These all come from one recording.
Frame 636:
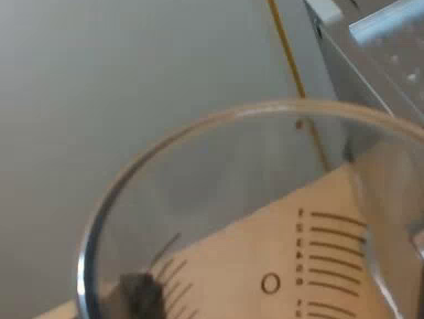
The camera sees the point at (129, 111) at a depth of 116 cm.
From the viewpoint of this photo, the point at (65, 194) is 125 cm away.
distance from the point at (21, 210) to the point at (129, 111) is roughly 28 cm
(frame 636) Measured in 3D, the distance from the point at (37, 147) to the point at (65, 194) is 12 cm.
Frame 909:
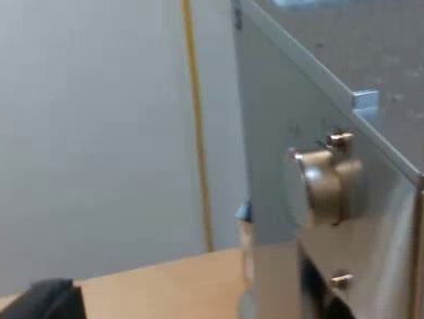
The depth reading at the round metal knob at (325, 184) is 28 cm.
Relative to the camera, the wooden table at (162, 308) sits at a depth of 64 cm.
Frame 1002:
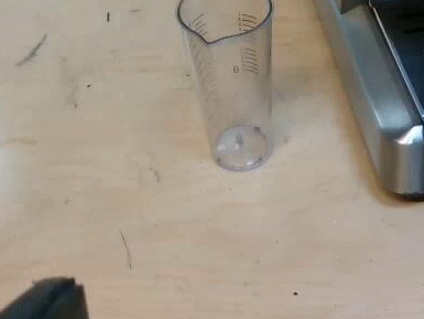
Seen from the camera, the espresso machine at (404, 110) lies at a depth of 38 cm.
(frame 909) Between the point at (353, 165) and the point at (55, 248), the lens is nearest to the point at (353, 165).
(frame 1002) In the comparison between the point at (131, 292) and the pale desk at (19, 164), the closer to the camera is the point at (131, 292).
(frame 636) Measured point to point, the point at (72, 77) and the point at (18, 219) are 31 cm apart.
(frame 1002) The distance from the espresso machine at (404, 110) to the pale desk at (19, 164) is 25 cm.
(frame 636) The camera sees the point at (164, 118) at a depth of 119 cm.
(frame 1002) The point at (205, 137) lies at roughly 46 cm from the camera.
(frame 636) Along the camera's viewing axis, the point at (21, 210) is 125 cm out.
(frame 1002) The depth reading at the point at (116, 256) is 40 cm.
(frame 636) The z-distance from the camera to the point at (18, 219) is 126 cm.
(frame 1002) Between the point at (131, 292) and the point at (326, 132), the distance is 17 cm.
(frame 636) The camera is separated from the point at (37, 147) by 117 cm.
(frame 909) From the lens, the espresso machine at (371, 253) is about 26 cm away.
